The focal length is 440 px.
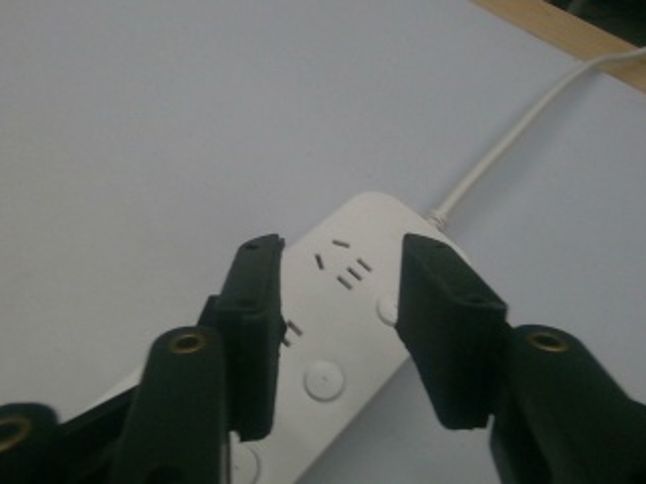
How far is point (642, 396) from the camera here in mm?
211

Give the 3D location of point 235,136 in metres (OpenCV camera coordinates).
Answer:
(-0.054, -0.065, 0.266)

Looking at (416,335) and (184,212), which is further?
(184,212)

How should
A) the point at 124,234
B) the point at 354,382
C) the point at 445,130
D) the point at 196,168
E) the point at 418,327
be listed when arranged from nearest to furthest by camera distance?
1. the point at 418,327
2. the point at 354,382
3. the point at 124,234
4. the point at 196,168
5. the point at 445,130

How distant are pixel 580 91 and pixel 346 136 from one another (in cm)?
18.2

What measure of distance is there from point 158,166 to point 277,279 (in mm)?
185

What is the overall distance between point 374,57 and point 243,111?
0.368ft

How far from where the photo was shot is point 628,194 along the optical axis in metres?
0.277

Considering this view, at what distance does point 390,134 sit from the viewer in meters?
0.283

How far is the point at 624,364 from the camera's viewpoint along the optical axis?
218 mm

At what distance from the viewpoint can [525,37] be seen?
360mm

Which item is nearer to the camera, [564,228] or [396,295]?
[396,295]

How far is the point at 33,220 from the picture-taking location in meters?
0.218

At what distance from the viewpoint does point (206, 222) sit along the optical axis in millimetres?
231

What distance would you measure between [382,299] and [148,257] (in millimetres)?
118

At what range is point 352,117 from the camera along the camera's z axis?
28.7cm

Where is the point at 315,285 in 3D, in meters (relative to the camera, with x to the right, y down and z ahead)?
(-0.003, 0.018, 0.184)

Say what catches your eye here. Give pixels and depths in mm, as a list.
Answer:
- power strip [342,303]: 181 mm
